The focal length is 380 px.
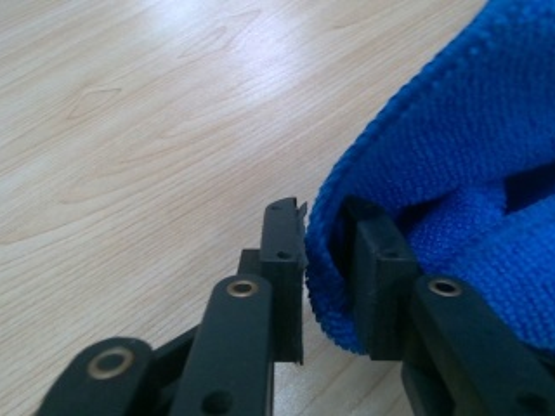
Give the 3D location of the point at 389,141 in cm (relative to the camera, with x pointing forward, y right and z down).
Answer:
(9.1, 2.7, -1.6)

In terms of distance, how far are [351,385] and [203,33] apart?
20.7 centimetres

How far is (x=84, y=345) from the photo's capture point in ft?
0.44

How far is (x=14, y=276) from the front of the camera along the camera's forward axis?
0.496 feet

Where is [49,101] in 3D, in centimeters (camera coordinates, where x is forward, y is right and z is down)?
(21.0, -12.7, -5.9)

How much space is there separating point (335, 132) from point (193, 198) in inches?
2.78

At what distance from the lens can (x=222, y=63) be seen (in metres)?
0.21

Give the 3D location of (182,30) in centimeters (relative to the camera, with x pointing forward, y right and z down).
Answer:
(23.3, -5.8, -11.0)

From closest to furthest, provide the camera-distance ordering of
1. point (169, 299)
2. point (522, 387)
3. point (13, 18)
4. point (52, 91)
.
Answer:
point (522, 387) → point (169, 299) → point (52, 91) → point (13, 18)

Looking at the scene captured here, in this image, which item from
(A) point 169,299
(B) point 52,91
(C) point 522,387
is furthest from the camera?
(B) point 52,91

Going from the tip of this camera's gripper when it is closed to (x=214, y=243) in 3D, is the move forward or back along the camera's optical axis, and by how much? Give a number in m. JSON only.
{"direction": "forward", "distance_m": 0.036}

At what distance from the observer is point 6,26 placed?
0.26m

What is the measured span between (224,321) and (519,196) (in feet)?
0.34

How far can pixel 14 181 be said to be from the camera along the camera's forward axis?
0.589 feet

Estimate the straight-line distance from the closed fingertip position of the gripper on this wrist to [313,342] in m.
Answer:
0.04

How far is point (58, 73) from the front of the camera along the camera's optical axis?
22.3 cm

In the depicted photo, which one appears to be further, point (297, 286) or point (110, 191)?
point (110, 191)

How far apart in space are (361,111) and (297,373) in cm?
11.9

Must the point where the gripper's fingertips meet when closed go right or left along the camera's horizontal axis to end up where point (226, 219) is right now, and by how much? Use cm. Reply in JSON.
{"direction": "left", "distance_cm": 3.2}

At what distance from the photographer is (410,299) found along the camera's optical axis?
0.239ft

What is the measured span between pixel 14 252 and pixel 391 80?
18.9 cm

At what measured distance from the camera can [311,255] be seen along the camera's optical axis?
0.305 feet

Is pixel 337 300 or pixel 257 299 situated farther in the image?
pixel 337 300

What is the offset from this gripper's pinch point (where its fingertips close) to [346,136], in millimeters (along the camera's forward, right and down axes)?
(58, 20, -40)

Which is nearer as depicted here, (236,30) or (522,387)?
(522,387)

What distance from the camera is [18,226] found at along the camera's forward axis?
0.541 ft

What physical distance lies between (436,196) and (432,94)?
31 millimetres
